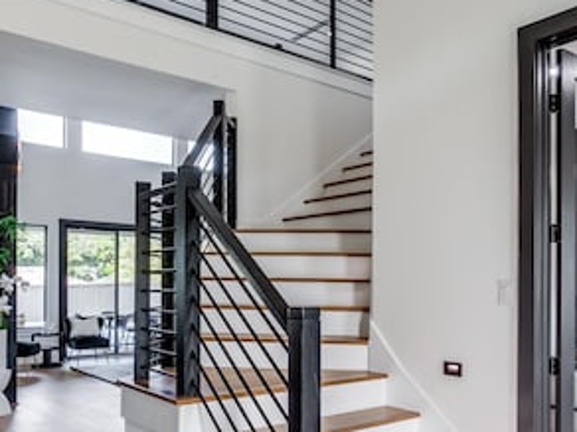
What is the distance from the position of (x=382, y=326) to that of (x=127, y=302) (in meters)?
9.45

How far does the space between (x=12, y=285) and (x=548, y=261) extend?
207 inches

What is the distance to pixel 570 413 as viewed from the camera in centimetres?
252

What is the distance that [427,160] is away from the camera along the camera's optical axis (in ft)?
10.3

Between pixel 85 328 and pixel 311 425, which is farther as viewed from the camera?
pixel 85 328

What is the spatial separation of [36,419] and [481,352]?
4.43 meters

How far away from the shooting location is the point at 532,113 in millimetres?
2637

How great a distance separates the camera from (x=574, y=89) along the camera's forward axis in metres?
2.78

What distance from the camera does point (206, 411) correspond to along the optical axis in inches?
100

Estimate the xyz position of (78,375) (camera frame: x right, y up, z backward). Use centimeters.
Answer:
(-285, -223, -827)

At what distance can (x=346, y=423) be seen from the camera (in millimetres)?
2852

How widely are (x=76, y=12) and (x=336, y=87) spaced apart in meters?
2.49

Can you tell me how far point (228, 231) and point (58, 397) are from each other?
5.15 meters

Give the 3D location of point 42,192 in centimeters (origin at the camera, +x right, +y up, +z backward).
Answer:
(-422, 34, -1097)

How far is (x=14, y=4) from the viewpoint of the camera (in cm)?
429

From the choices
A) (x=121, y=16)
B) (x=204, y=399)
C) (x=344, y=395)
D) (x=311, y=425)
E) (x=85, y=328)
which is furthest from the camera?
(x=85, y=328)

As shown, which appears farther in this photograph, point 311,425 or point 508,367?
point 508,367

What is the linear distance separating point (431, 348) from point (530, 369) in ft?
1.94

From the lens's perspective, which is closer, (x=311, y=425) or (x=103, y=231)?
(x=311, y=425)

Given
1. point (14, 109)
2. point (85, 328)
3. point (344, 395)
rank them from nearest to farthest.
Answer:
point (344, 395)
point (14, 109)
point (85, 328)

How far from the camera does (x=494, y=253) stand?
2739 mm

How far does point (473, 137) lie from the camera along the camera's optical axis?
291cm

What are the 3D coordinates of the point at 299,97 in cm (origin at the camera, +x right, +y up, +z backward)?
(13, 109, -580)
